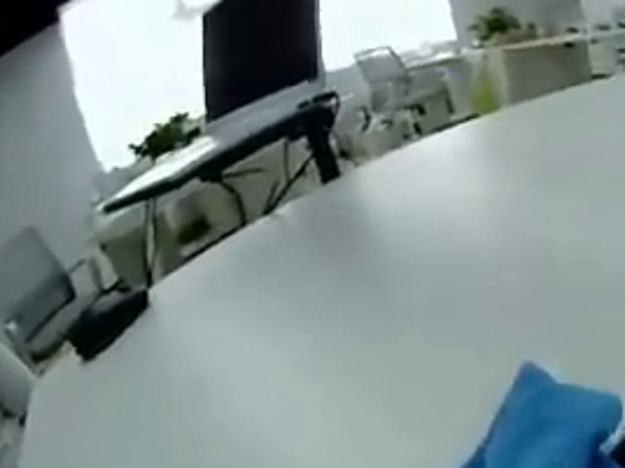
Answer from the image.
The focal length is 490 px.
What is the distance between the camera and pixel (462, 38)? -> ~5109 millimetres.
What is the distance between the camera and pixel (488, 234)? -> ~320 millimetres.
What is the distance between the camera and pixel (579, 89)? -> ~775 millimetres.
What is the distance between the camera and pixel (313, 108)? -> ~639 millimetres.
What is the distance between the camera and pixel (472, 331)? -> ~224 millimetres.
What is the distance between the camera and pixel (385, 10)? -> ~4850 millimetres.
